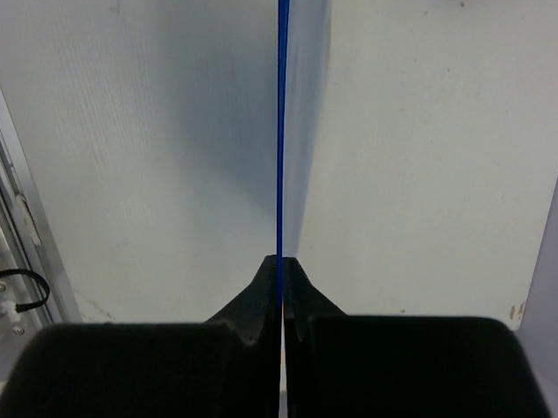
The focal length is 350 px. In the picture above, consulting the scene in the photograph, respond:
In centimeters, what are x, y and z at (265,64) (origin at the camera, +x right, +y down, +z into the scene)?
(-1.4, -15.3, 36.7)

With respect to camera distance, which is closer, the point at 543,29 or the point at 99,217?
the point at 99,217

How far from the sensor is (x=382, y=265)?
1.645 feet

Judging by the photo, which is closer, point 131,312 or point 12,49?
point 12,49

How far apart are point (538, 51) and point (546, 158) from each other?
0.15 m

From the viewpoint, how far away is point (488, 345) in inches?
1.26

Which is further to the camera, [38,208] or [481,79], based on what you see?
[481,79]

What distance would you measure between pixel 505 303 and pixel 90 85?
696 millimetres

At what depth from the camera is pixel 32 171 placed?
35.5cm

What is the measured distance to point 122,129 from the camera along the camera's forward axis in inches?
14.15

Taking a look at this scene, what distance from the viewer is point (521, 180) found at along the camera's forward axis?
50.4 centimetres

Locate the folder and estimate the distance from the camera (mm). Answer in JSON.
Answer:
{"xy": [281, 130], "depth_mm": 390}

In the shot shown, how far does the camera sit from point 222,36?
349 millimetres

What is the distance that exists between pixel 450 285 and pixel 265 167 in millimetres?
363

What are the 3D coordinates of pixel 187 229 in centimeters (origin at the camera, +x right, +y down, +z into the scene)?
(-10.8, 2.4, 41.5)

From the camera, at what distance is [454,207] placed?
49.3cm

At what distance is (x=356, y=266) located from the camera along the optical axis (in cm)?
49.1

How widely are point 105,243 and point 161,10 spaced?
25.4 centimetres
